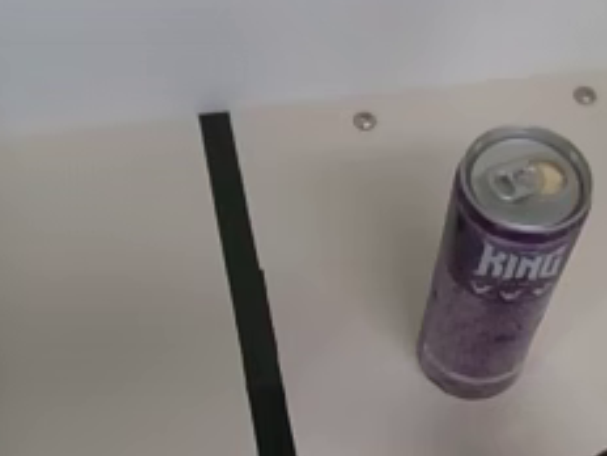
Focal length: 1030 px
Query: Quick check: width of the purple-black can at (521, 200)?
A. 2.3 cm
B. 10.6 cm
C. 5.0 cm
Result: C.
